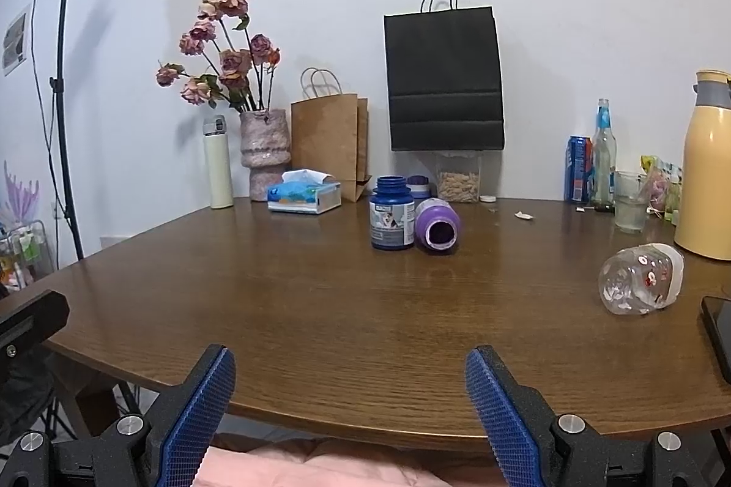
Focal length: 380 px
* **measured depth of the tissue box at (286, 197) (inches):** 31
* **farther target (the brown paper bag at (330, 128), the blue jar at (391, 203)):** brown paper bag
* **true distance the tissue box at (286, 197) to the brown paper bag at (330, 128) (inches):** 9
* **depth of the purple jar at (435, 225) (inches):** 20
